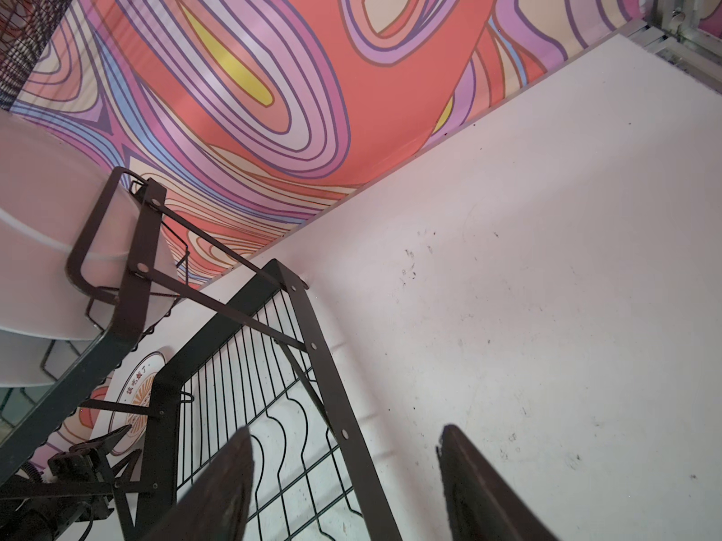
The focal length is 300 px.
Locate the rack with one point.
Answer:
(333, 374)

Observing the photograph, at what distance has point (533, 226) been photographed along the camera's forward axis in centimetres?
32.0

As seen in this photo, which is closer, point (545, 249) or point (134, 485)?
point (545, 249)

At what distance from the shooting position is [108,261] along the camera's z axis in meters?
0.184

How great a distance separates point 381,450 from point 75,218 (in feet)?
0.997

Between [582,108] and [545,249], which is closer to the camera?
[545,249]

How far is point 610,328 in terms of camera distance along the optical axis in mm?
250

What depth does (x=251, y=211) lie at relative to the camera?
563mm

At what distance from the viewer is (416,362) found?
31.9 cm

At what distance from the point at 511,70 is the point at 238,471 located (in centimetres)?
51.7

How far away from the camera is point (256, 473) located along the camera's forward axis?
33.9 centimetres

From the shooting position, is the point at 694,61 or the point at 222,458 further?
the point at 694,61

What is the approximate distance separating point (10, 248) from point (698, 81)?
53.7 centimetres

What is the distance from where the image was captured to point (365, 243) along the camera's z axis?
17.45 inches

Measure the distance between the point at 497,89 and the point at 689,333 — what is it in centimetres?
35.5

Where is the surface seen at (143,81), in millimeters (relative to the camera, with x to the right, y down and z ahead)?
(-296, -241, 391)

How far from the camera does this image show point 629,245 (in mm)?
269

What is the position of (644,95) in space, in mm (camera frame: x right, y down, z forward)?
(280, -163, 322)
